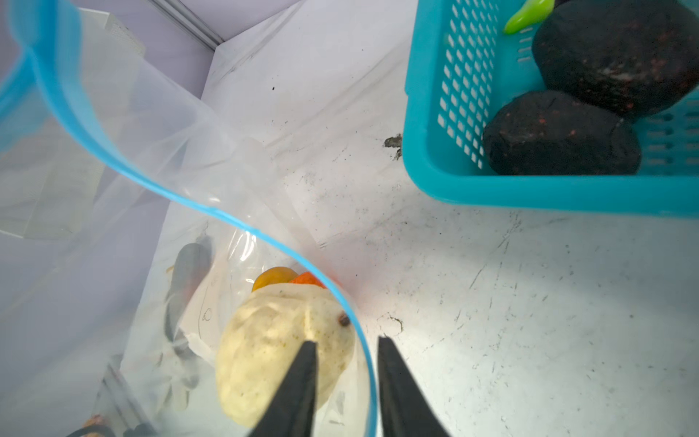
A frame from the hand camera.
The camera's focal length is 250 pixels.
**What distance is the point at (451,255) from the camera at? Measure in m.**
Approximately 0.210 metres

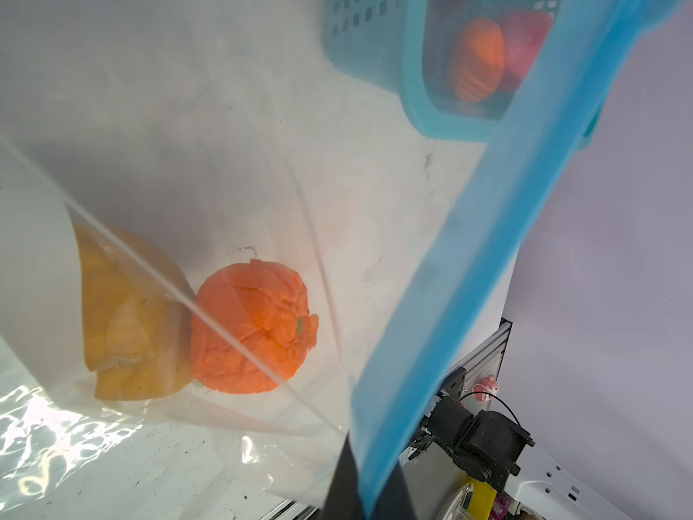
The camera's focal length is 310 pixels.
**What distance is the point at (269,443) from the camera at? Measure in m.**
Approximately 0.300 metres

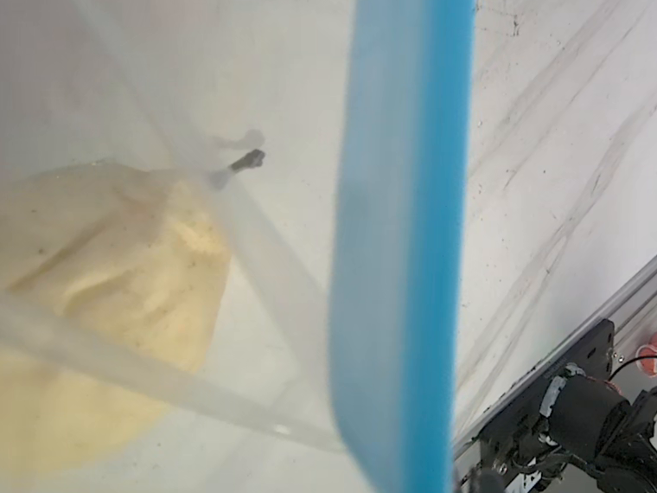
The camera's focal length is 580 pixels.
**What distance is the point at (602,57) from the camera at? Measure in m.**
Approximately 0.433 metres

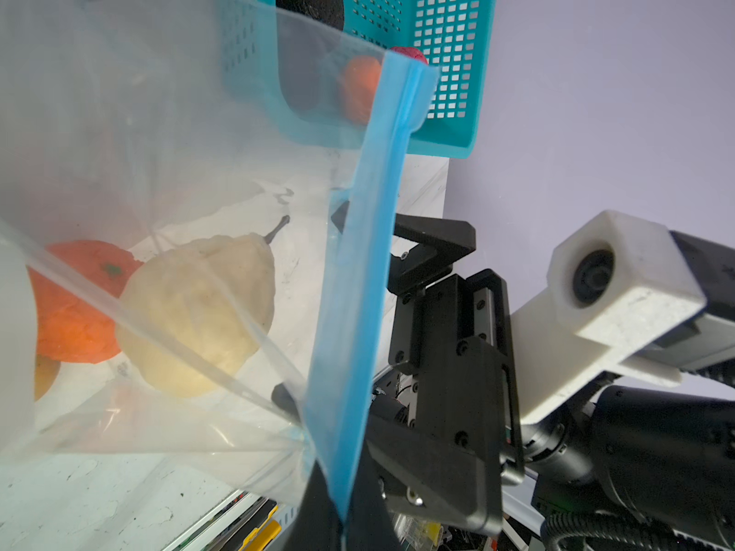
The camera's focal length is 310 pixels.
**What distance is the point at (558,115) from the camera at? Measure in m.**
Approximately 0.583 metres

